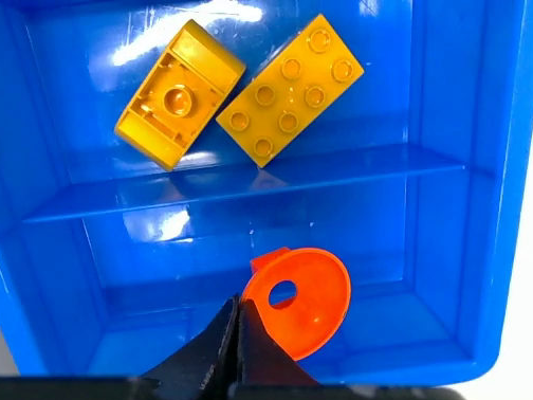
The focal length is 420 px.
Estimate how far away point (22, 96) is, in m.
0.175
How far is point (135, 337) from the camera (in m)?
0.228
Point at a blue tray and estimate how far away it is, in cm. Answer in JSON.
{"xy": [106, 256], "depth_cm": 23.1}
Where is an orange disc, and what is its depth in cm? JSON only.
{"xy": [301, 323], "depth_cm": 16.7}
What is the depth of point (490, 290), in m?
0.164
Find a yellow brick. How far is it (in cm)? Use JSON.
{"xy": [315, 68], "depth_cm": 18.4}
